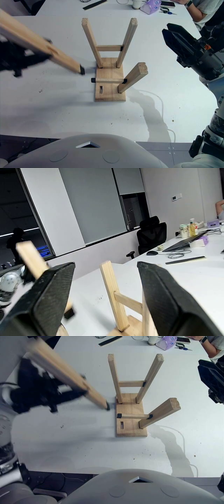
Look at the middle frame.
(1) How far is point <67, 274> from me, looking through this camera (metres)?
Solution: 0.085
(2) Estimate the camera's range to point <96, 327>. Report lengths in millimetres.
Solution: 389
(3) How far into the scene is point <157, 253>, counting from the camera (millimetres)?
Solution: 929
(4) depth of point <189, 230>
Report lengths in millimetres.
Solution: 1102
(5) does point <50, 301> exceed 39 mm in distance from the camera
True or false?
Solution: true
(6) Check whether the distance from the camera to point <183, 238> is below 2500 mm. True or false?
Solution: true
